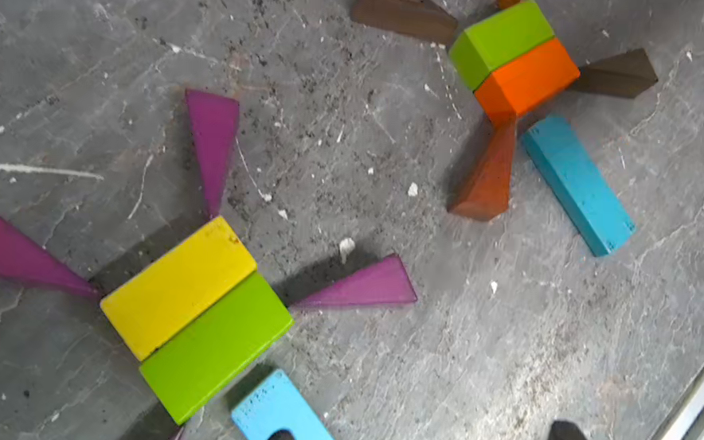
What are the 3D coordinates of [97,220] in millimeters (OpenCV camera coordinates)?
(-120, -2, 280)

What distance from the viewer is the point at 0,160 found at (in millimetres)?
278

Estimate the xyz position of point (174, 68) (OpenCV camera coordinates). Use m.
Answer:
(-0.095, -0.080, 0.303)

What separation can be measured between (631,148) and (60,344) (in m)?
0.352

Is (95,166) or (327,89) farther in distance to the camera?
(327,89)

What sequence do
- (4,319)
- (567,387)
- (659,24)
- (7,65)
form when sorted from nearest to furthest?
(4,319) → (7,65) → (567,387) → (659,24)

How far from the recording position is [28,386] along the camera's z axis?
0.860 feet

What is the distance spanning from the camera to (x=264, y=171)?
301 millimetres

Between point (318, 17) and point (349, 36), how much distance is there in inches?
0.85

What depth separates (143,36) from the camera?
0.303 meters

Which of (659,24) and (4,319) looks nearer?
(4,319)

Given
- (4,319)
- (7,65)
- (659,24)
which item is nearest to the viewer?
(4,319)

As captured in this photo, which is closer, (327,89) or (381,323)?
(381,323)

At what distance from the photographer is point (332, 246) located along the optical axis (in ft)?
0.980

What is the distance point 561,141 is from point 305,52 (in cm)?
16.9

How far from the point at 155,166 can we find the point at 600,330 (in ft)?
0.884

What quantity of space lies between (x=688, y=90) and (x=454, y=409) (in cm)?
29.0

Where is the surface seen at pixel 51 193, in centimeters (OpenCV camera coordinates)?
(-14.1, -1.4, 27.9)

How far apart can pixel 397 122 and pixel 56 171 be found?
178 mm

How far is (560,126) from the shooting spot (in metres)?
0.328

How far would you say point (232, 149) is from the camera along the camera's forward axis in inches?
11.81

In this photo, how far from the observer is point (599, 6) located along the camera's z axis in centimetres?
37.5

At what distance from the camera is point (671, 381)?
0.321 m
